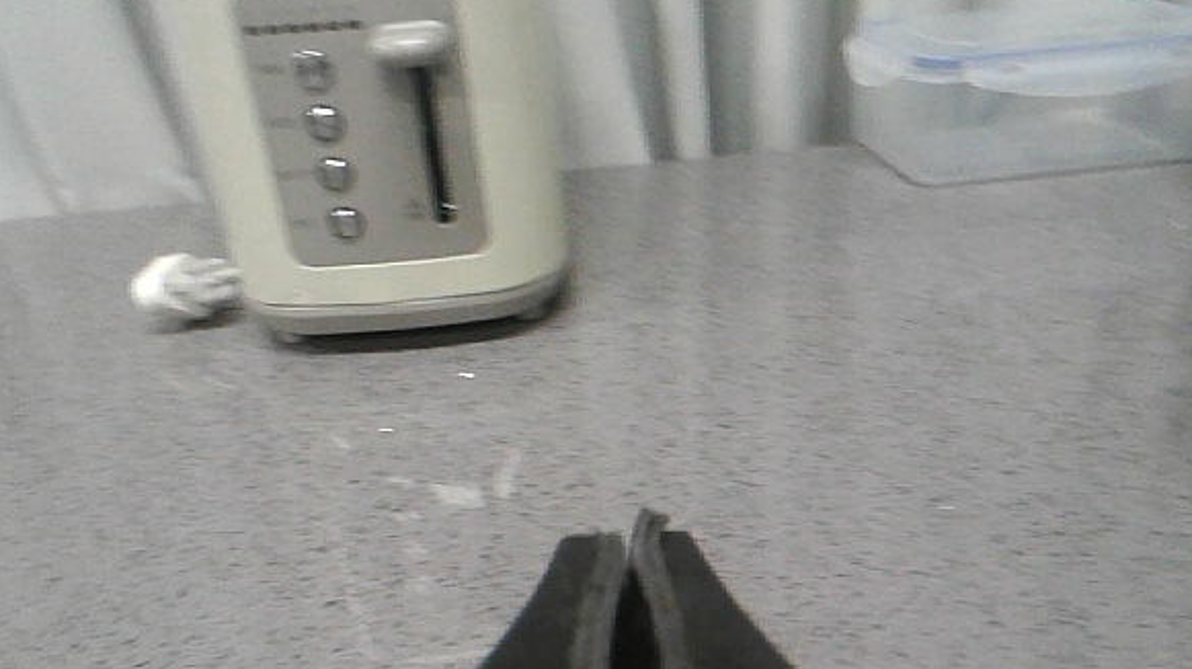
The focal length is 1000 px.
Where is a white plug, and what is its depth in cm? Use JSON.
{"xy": [181, 288], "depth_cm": 47.4}
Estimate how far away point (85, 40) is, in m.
0.60
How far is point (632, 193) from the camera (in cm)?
63.2
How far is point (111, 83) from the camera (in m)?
0.62
